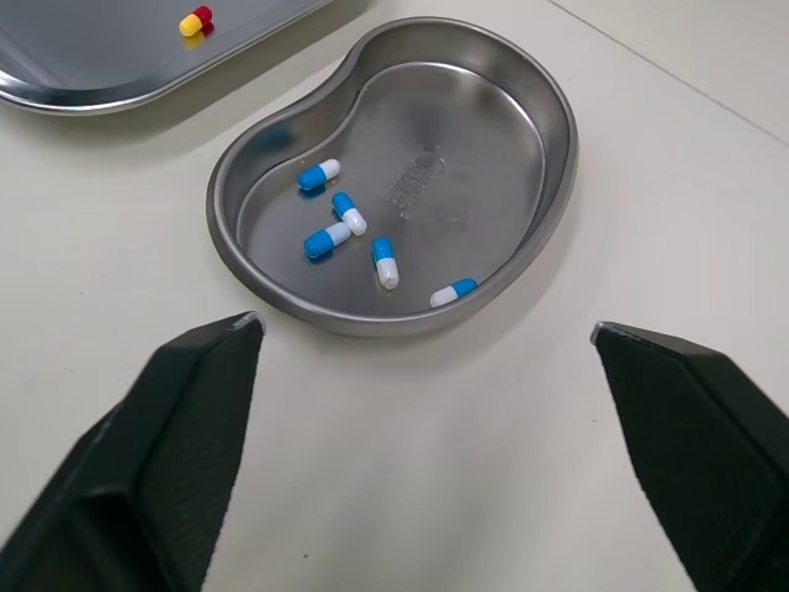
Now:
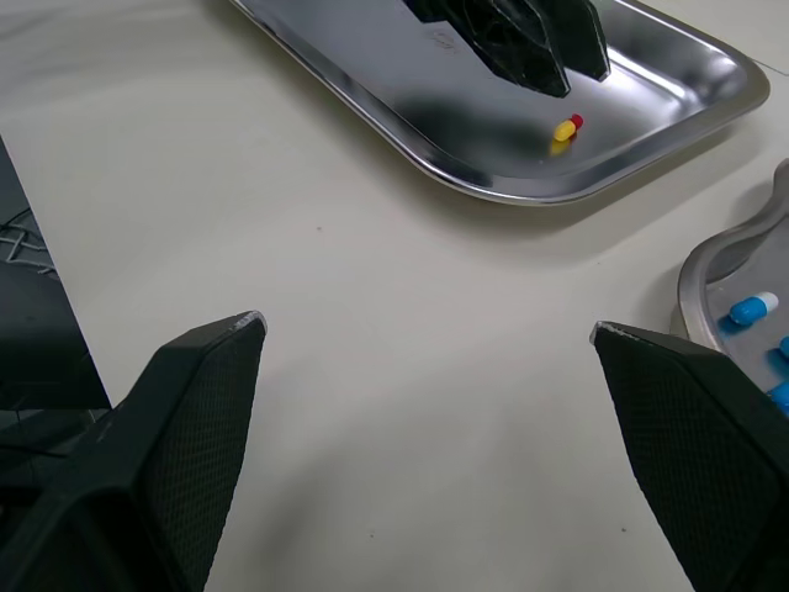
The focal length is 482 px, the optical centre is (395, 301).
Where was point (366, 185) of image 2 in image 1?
out of view
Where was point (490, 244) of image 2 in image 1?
[94, 152]
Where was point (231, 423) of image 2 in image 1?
on the gripper
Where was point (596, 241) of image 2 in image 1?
[201, 134]
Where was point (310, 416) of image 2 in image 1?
out of view
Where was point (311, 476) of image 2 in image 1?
out of view
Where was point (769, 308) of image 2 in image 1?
[329, 175]
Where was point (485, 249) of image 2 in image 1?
[89, 157]
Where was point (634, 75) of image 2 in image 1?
out of view
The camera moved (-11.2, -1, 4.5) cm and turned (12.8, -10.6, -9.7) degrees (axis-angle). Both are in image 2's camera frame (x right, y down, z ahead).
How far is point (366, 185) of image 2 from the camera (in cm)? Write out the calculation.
Same point in image 1: out of view, so can't triangulate
Depth by eye ≈ 19.5 cm
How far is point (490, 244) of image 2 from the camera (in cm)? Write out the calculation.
Same point in image 1: (94, 152)
Lens distortion: small
Without the rotation = (94, 152) rotated by (-12.8, 10.6, 9.7) degrees = (233, 237)
Shift in x = 233 − 490 = -257 px
Pixels from centre = 233 − 395 = -162 px
Depth = (focal length × move right − pixels from centre × move ahead) / shift = (482 × (-11.2) − (-162) × 4.5) / (-257) = (-5398.4 − (-729)) / (-257) = -4669.4 / (-257) = 18.2 cm
